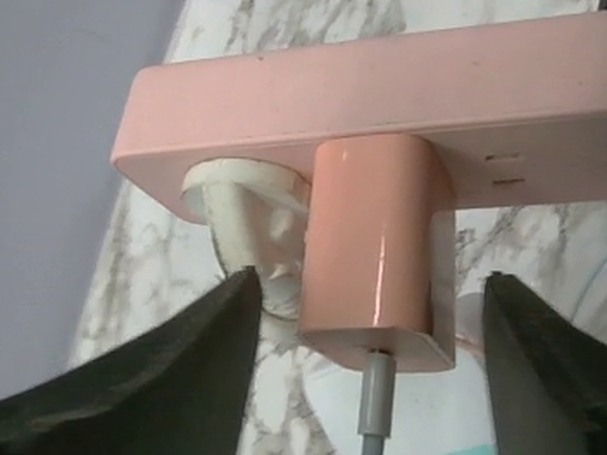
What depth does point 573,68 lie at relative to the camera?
0.129m

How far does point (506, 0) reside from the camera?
389 millimetres

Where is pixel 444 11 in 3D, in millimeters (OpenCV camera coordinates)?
(90, -139, 420)

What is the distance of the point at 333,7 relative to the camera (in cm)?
49.0

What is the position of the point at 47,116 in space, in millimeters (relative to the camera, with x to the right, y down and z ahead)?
(-213, -94, 600)

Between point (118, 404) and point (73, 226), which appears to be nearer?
point (118, 404)

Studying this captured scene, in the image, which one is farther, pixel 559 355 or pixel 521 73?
pixel 521 73

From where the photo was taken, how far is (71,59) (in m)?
0.594

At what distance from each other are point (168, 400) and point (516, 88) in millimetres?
88

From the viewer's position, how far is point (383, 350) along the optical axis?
0.447 feet

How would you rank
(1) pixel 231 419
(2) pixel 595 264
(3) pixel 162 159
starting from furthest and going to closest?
(2) pixel 595 264 > (3) pixel 162 159 > (1) pixel 231 419

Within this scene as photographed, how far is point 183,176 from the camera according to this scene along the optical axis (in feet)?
0.551

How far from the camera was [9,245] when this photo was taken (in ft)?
2.047

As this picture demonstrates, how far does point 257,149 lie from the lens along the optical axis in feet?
0.500

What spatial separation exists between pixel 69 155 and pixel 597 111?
0.568 m

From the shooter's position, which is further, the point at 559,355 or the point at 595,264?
the point at 595,264

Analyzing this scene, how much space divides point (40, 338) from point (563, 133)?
25.00 inches

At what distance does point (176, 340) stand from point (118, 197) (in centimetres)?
57.8

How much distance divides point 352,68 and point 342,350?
0.200ft

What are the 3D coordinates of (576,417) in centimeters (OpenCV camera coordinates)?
(3.0, 2.1, 7.2)

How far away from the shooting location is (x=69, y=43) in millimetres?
589

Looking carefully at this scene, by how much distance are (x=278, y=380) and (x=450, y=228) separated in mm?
360

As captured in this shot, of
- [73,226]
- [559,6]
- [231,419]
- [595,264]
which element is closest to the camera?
[231,419]
